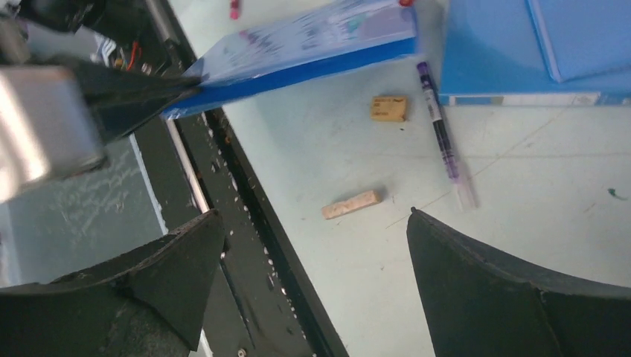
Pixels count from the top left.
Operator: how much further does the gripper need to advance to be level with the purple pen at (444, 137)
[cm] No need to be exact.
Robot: Approximately 12 cm.
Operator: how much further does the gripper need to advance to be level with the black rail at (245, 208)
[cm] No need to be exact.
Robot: Approximately 12 cm.
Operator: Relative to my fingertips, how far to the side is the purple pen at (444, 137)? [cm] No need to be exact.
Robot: I'd say 11 cm to the right.
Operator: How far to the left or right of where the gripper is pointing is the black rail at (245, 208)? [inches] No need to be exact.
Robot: From here, 3 in to the left.
